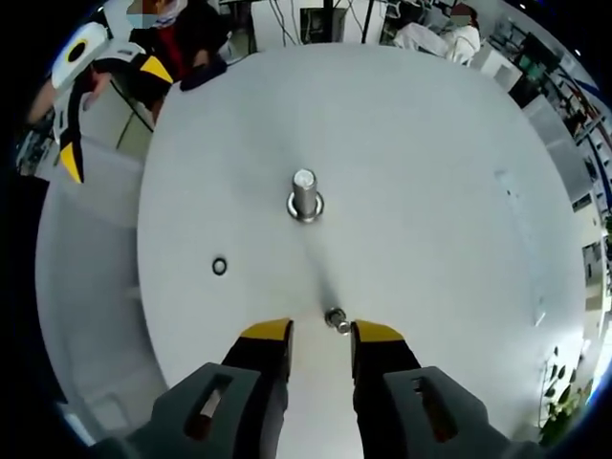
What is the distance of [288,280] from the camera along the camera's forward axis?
190 millimetres

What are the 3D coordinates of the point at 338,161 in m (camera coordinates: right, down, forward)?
(0.029, -0.085, 0.225)

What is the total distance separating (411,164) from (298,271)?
18.9cm

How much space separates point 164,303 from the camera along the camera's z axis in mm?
180

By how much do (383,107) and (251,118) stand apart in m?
0.199

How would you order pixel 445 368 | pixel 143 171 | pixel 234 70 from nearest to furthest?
1. pixel 445 368
2. pixel 143 171
3. pixel 234 70

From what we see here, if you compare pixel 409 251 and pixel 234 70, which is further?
pixel 234 70

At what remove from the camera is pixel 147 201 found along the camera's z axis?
0.703 feet

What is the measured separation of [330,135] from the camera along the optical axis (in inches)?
9.31

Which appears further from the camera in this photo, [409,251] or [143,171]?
[143,171]

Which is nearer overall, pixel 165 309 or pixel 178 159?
pixel 165 309

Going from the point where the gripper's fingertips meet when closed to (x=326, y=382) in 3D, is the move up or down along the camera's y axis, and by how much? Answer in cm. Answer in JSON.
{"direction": "down", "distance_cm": 8.4}

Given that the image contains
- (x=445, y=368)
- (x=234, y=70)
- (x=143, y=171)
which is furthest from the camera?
(x=234, y=70)

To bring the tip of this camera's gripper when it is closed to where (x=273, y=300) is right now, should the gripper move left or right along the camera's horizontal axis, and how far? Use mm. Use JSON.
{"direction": "left", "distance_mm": 41}

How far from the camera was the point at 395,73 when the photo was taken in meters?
0.294

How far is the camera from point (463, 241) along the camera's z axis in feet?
0.658

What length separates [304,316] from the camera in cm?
18.1

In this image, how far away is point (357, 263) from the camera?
0.638 ft

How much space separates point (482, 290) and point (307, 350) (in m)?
0.224

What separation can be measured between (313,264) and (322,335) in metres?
0.070

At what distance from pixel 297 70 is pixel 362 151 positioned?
226 millimetres

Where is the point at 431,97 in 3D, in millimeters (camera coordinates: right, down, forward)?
(230, -265, 277)

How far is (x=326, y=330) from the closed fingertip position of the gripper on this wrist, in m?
0.060

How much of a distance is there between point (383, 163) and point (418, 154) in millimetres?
60

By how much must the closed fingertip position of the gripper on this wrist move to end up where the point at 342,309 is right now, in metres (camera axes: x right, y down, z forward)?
(0.024, 0.010, 0.057)

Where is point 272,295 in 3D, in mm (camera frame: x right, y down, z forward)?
(-39, 58, 186)

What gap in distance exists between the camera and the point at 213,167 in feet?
0.736
